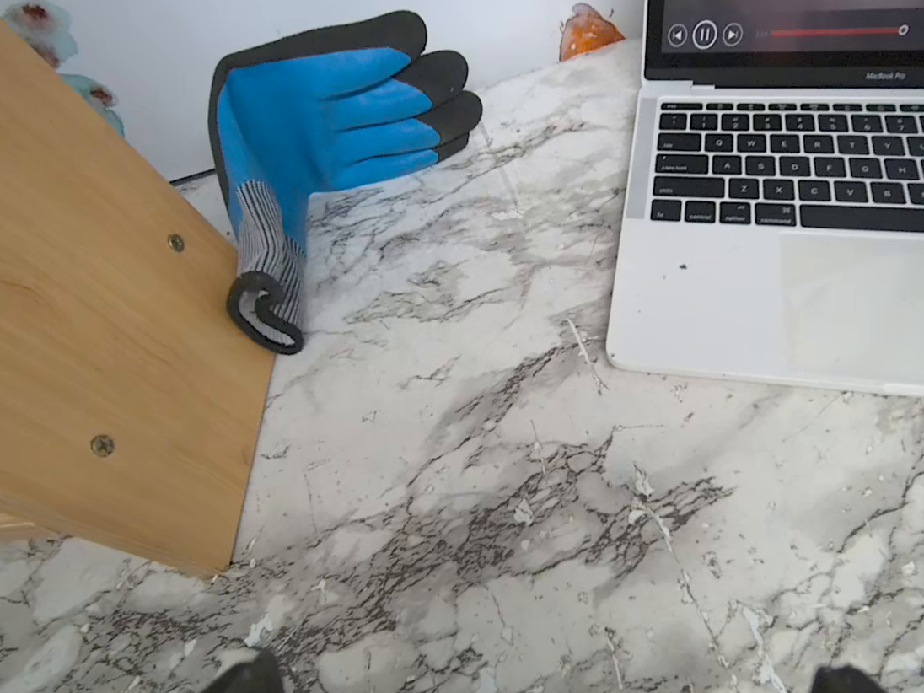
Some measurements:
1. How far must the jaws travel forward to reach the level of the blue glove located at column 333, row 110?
around 29.5 cm
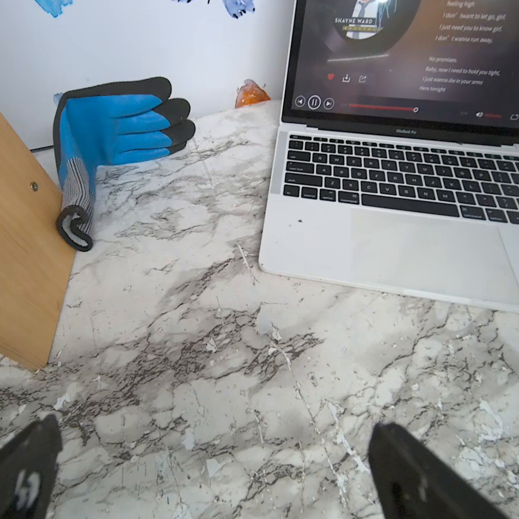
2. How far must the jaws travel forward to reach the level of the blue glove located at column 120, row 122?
around 31.9 cm
